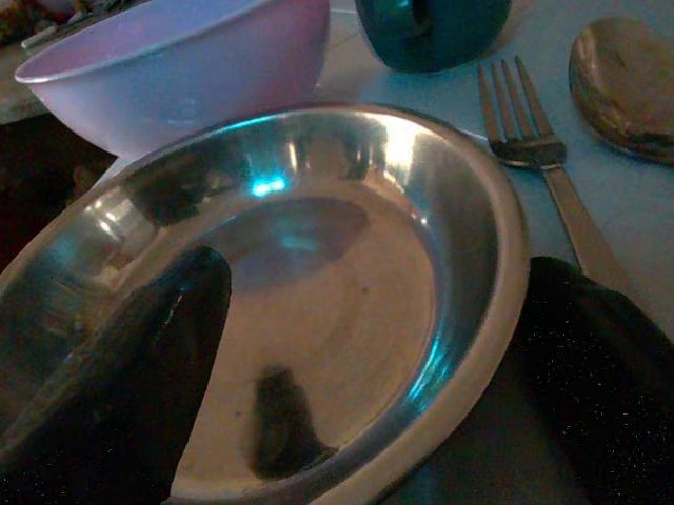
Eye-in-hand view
What's the distance to the fork from the camera position in cm?
13.2

Point <173, 388> or point <21, 25>: which one is farther away from the camera?
point <21, 25>

